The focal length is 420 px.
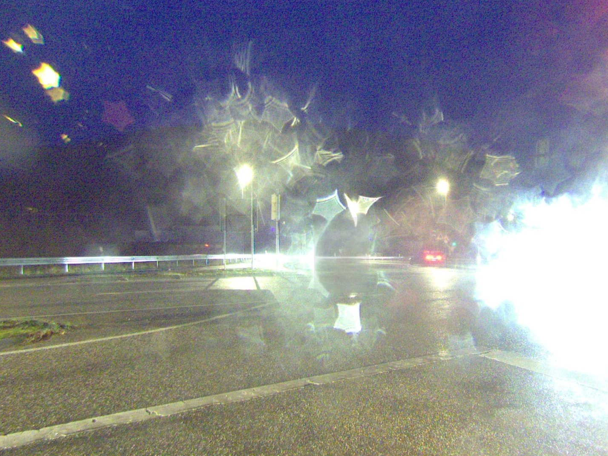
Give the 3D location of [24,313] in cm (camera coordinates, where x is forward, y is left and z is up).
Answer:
(747, 509, -149)

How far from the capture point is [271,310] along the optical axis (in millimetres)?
8352

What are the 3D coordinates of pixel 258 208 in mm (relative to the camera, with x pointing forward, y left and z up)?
(19723, 2166, 855)

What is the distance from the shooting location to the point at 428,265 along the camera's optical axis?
34.9m

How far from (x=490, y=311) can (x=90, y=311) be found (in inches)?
315

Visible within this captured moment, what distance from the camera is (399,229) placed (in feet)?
117

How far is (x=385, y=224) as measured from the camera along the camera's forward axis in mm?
25167

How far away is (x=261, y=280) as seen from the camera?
1413cm

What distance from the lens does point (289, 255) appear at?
57952mm

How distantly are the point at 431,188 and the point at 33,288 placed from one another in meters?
30.0

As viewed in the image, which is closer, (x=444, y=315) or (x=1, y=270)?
(x=444, y=315)

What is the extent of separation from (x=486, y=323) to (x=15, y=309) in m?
8.78

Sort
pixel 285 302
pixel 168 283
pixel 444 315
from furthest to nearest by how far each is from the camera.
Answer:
pixel 168 283 > pixel 285 302 > pixel 444 315

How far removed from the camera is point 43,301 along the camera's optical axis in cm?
883

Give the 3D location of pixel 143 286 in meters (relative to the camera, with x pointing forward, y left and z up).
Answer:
(11.79, 4.58, -1.60)

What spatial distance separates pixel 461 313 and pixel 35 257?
18023 mm

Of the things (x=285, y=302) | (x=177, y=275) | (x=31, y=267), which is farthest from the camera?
(x=31, y=267)

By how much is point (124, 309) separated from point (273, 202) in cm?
1146

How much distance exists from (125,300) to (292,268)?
387 inches

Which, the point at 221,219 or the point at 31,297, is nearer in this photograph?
the point at 31,297

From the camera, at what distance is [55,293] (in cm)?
1029

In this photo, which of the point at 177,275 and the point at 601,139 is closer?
the point at 177,275

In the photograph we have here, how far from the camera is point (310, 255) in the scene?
62069mm
